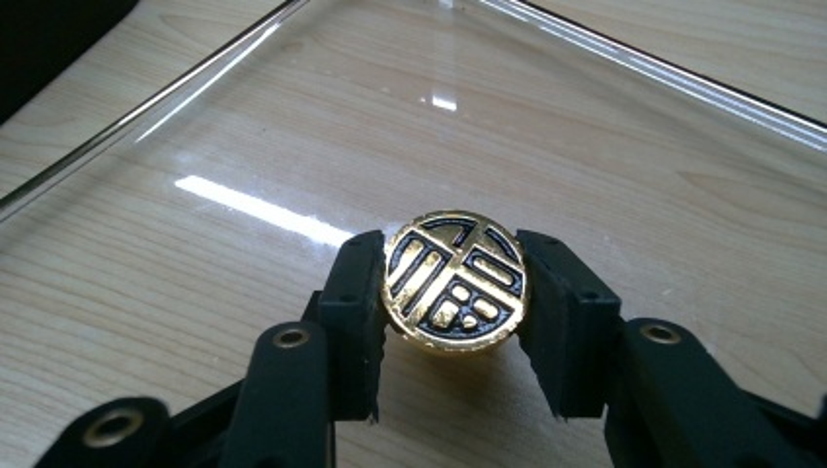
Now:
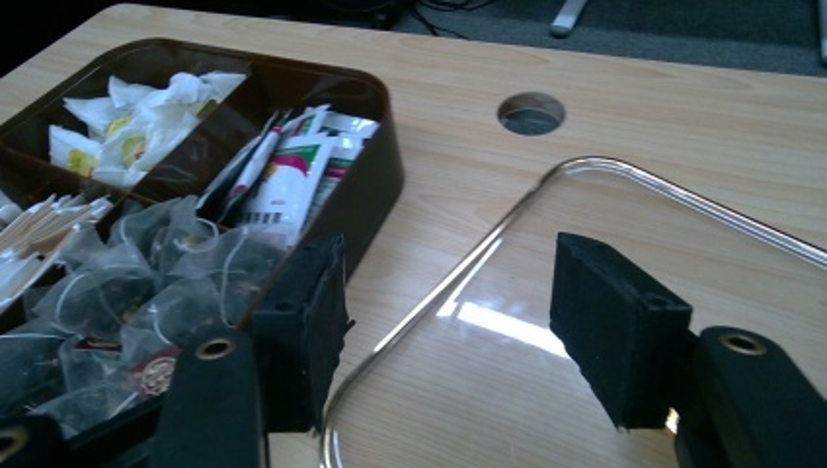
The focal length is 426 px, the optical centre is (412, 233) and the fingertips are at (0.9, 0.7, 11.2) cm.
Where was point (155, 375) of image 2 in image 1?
out of view
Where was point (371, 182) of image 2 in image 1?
out of view
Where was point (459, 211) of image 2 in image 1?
[212, 39]
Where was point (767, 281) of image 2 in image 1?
[619, 145]
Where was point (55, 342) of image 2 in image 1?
out of view
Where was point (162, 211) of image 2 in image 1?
out of view
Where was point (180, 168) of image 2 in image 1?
out of view
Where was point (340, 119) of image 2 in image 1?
out of view
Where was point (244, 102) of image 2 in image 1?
out of view
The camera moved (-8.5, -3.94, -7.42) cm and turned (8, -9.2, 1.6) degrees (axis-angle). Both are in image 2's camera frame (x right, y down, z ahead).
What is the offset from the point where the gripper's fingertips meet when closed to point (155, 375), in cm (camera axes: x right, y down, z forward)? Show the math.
Match in image 1: out of view, so can't triangulate
Estimated depth ≈ 17.3 cm
Right of the camera ≈ -10.6 cm
Down from the camera ≈ 5.8 cm
Offset = (right, down, depth) - fingertips = (-10.6, 5.8, 17.3) - (0.9, 0.7, 11.2) = (-11.5, 5.1, 6.1) cm
Is that point where the fingertips would close? no
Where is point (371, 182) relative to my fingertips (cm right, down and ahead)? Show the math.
Match in image 1: out of view, so can't triangulate
Estimated depth ≈ 24.1 cm
Right of the camera = (x - centre x) * depth / focal length = (371 - 412) * 24.1 / 426 = -2.3 cm
Down from the camera = (y - centre y) * depth / focal length = (182 - 233) * 24.1 / 426 = -2.9 cm
Offset = (right, down, depth) - fingertips = (-2.3, -2.9, 24.1) - (0.9, 0.7, 11.2) = (-3.2, -3.6, 12.9) cm
Is that point where the fingertips would close? no
